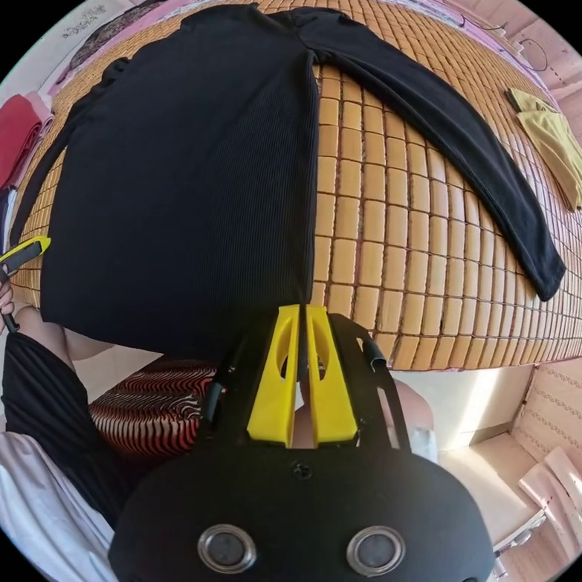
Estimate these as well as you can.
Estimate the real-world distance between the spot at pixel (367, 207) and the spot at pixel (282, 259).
93 mm
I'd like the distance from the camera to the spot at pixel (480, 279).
171 mm
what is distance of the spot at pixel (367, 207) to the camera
178 mm
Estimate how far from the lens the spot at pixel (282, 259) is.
178 mm
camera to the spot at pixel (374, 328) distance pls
186 mm
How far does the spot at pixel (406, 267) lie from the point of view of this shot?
181 mm
